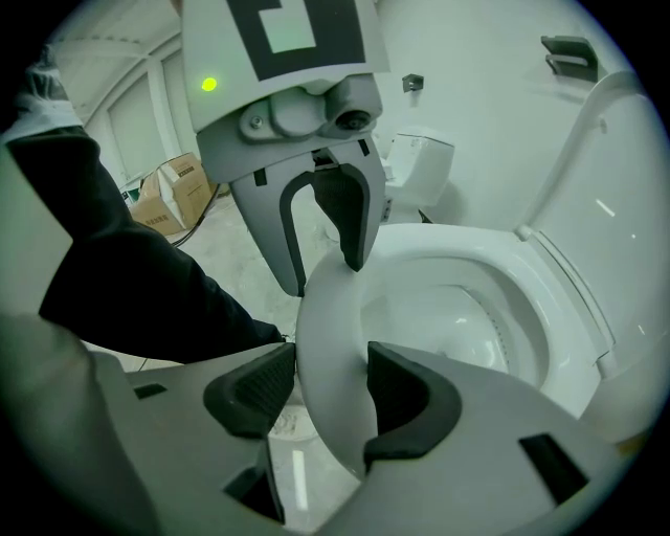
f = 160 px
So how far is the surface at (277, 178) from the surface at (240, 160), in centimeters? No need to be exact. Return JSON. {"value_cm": 2}
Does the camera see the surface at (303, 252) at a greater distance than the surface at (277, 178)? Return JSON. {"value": true}
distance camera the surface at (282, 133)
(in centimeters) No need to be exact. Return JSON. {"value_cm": 6}
